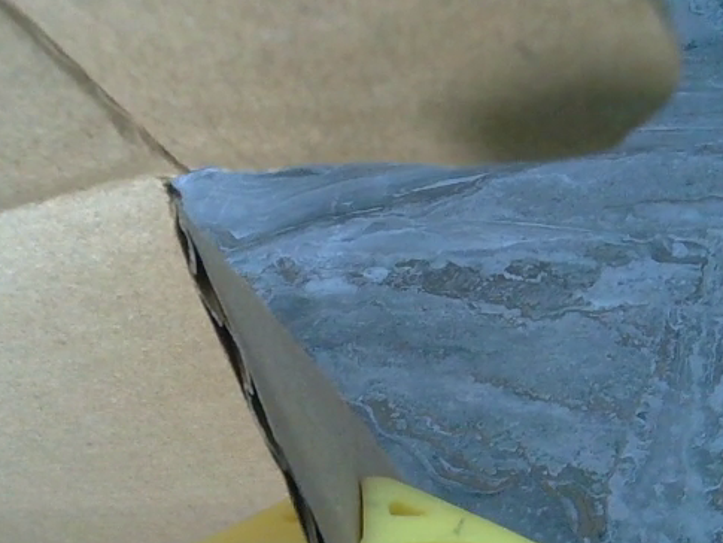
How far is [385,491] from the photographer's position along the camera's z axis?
0.281 feet

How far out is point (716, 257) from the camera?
29.0 centimetres

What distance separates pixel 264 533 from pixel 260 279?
1.092 feet

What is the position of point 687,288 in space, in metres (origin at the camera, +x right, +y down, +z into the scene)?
(0.158, 0.009, 0.282)

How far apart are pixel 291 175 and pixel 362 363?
0.231m

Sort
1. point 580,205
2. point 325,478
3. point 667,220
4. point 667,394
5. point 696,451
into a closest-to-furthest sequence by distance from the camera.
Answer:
point 325,478, point 696,451, point 667,394, point 667,220, point 580,205

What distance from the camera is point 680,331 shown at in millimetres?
266

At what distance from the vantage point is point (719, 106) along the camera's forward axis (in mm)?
377

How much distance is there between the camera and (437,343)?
0.307m

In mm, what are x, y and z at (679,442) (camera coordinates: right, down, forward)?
(126, 68, 229)

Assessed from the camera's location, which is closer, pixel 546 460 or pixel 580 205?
pixel 546 460

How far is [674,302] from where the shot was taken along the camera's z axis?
27.9 centimetres

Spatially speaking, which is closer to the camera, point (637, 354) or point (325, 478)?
point (325, 478)

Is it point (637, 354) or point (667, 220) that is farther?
point (667, 220)

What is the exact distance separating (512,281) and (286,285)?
0.146 meters

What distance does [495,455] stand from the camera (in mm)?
250

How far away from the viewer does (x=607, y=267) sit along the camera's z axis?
308 millimetres

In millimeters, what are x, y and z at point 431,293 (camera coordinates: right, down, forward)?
(40, 13, 336)

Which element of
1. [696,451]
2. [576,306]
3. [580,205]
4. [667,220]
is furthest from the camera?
[580,205]

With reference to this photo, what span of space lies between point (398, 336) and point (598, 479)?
0.414 ft

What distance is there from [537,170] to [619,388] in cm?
17.9

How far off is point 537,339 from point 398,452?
8.9 cm

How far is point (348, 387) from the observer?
304mm
